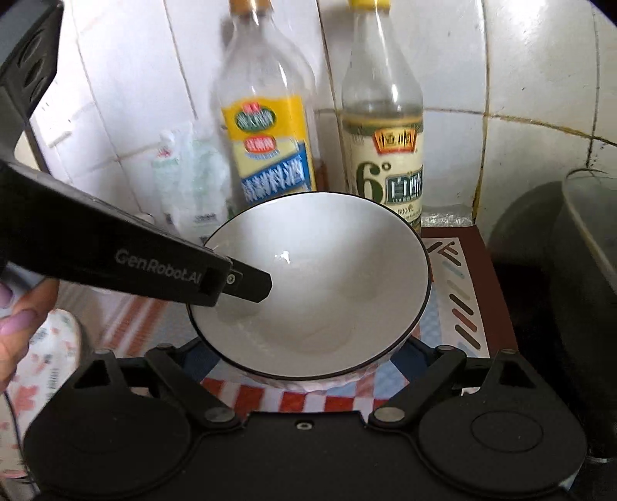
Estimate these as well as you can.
Does pixel [155, 288] sit beyond the 3.4 centimetres mark from the camera? Answer yes or no.
Answer:
yes
Say whether pixel [332, 89] sits closer to the lens than pixel [322, 392] does. Answer yes or no.
Answer:
no
How far away does pixel [351, 164] sit from the point where this was shot?
Answer:
22.1 centimetres
